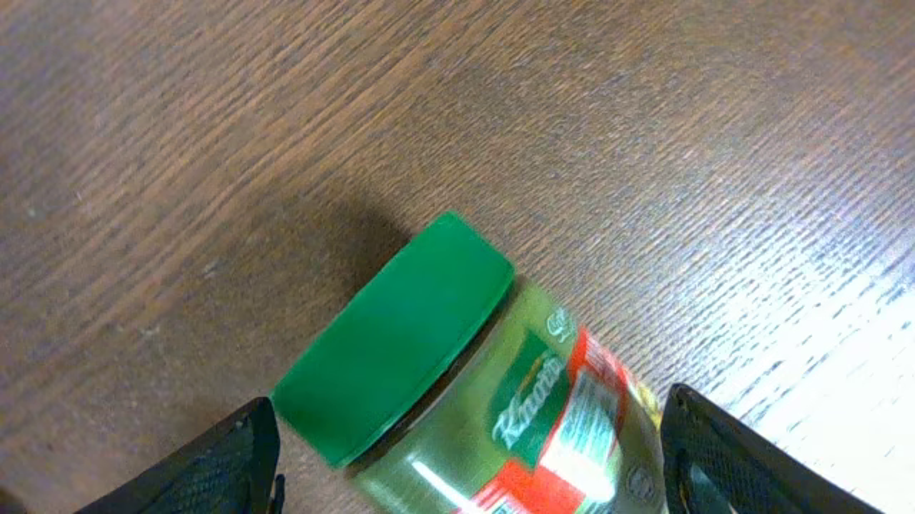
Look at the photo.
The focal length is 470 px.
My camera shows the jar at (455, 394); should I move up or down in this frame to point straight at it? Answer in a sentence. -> For pointing at the jar at (455, 394), the required shift in the wrist image is up.
